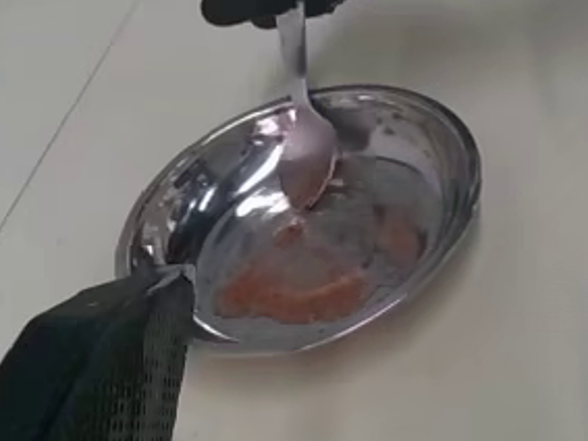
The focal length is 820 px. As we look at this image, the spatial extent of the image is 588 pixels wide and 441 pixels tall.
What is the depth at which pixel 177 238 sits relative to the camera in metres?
0.33

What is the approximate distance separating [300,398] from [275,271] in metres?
0.06

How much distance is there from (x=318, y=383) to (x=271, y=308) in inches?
1.50

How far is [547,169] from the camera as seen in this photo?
0.992 ft

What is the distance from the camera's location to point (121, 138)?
1.422 ft

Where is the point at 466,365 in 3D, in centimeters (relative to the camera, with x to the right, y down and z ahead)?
(5.4, 4.6, 25.3)

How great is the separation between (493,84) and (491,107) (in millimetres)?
17

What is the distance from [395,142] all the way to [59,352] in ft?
0.84

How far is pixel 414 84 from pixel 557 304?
0.15 meters

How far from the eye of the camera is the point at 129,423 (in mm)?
81

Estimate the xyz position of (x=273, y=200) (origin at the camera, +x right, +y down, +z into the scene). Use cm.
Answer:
(-0.8, -0.7, 33.3)

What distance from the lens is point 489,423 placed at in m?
0.23

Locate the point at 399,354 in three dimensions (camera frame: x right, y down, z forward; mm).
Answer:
(35, 44, 266)

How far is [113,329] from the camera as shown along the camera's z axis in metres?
0.08

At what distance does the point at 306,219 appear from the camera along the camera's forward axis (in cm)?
32.2

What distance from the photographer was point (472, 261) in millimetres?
282

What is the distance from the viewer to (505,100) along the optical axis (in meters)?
0.34

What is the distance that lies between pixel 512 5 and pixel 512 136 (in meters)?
0.10
